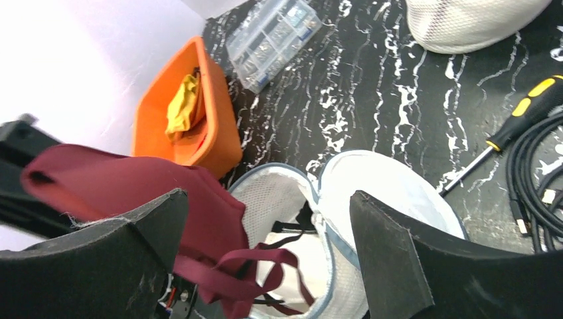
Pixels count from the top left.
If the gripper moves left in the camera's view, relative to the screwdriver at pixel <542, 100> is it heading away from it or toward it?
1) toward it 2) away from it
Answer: 2
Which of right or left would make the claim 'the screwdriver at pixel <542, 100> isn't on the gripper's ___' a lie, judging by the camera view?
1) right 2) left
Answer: 1
